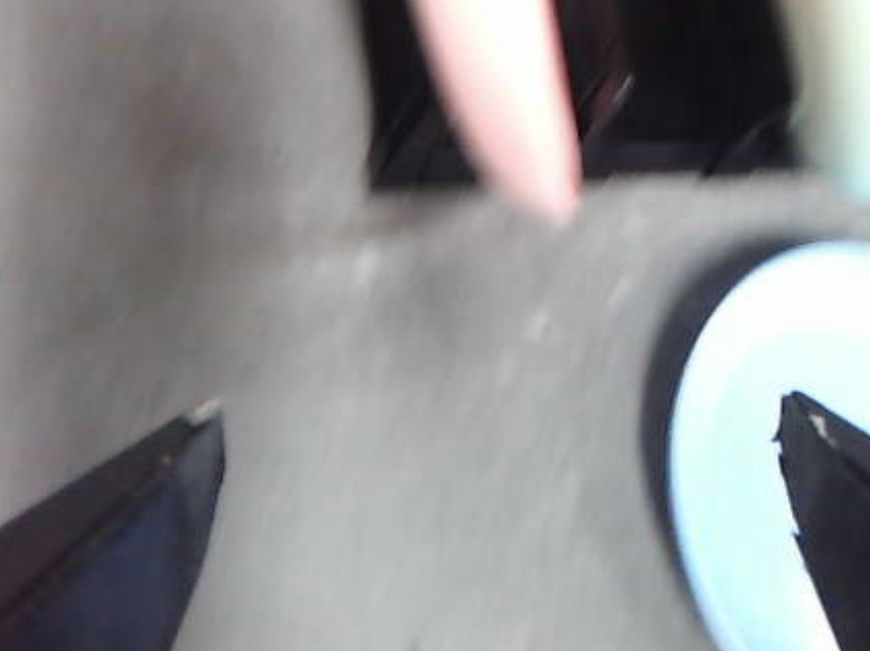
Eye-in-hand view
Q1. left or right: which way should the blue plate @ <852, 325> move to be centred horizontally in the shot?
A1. left

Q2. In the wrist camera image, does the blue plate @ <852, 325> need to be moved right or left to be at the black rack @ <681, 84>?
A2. left

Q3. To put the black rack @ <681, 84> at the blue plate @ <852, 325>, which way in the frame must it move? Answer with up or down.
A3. down

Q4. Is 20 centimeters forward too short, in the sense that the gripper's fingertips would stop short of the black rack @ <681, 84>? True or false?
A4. true

